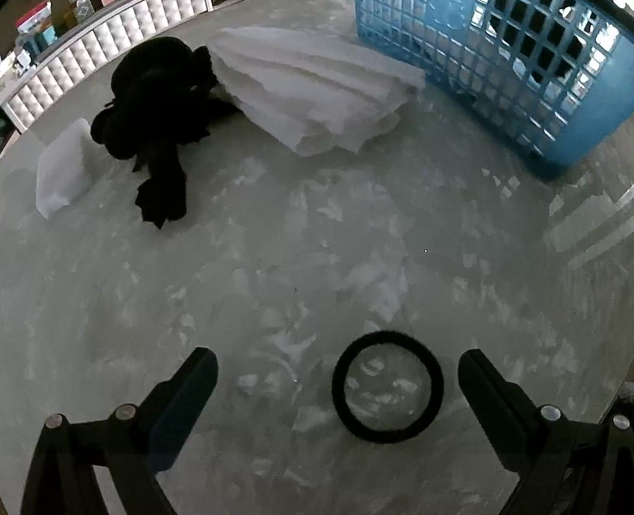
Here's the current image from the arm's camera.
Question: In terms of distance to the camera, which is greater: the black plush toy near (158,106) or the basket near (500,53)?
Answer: Probably the black plush toy.

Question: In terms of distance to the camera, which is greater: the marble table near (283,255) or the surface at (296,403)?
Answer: Probably the marble table near (283,255).

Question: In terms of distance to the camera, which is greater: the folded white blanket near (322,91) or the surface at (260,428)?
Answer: Probably the folded white blanket near (322,91).

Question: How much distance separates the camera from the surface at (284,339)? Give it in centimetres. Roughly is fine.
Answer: Depth: 12 centimetres.

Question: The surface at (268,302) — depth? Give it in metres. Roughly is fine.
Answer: 0.13 metres, roughly.

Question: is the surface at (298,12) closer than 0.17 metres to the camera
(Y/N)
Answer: N

